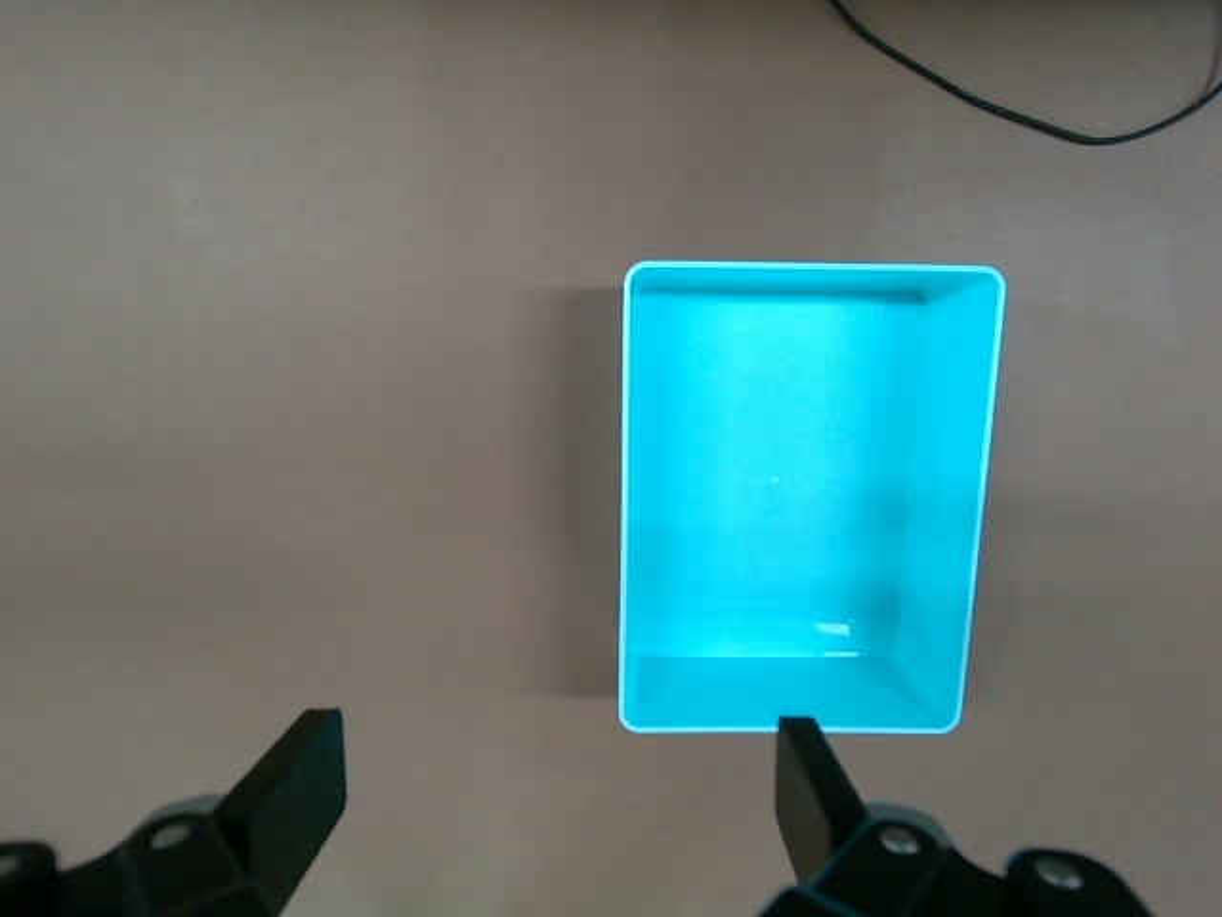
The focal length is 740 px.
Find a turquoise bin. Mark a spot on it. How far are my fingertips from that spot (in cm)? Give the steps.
Where the fingertips would meet: at (566, 730), depth ≈ 16.4 cm
Turquoise bin: at (808, 402), depth ≈ 57.4 cm
Forward = object depth - fingertip depth = 57.4 - 16.4 = 41.0 cm
Right of the fingertips ≈ 16.1 cm
Down from the fingertips ≈ -10.6 cm
Total distance = √(forward² + right² + down²) = √(41.0² + 16.1² + (-10.6)²) = 45.3 cm
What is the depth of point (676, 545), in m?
0.59
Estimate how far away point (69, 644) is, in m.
0.61
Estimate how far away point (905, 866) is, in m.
0.10
